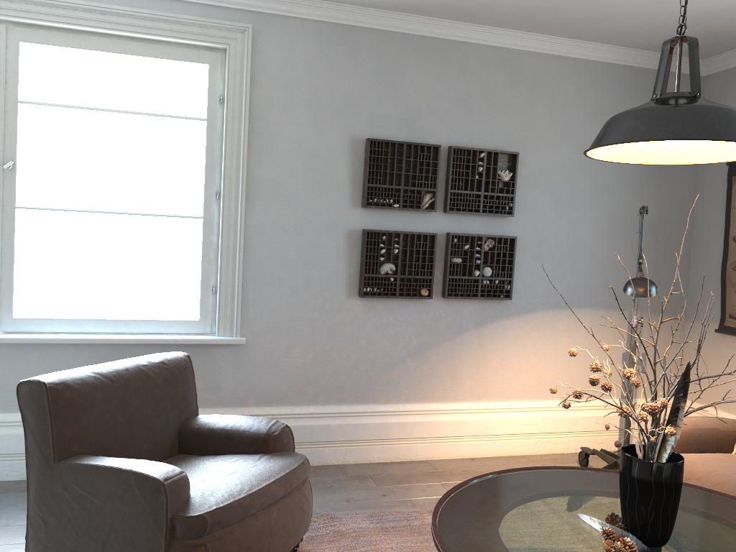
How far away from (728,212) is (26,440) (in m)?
4.21

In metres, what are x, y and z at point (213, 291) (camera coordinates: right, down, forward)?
(-0.90, 0.11, 3.71)

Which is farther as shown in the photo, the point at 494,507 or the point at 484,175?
the point at 484,175

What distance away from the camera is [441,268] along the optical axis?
405cm

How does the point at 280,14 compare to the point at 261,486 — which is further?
the point at 280,14

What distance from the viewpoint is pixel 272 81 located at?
3.69m

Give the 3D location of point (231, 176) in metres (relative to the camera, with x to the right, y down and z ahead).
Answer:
(-0.78, -0.55, 3.64)

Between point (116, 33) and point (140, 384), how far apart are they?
197cm

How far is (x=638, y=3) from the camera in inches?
137

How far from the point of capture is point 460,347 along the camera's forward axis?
4.12 meters

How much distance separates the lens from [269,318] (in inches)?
148

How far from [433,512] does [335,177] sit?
2251 millimetres

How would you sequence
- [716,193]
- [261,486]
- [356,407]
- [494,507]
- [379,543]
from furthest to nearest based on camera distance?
1. [716,193]
2. [356,407]
3. [379,543]
4. [261,486]
5. [494,507]

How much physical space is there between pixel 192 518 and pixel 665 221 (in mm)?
3769

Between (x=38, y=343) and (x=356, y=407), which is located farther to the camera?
(x=356, y=407)

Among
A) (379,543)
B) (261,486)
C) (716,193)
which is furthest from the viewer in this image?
(716,193)

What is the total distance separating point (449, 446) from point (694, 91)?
111 inches

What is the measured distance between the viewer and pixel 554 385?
4.32m

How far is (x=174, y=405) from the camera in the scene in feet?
9.39

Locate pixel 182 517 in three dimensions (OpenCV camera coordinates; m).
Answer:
(-0.61, 0.81, 2.11)

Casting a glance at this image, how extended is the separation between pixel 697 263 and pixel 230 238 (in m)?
3.23

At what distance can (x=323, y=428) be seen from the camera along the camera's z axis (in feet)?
12.6

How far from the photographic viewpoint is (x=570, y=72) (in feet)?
13.8
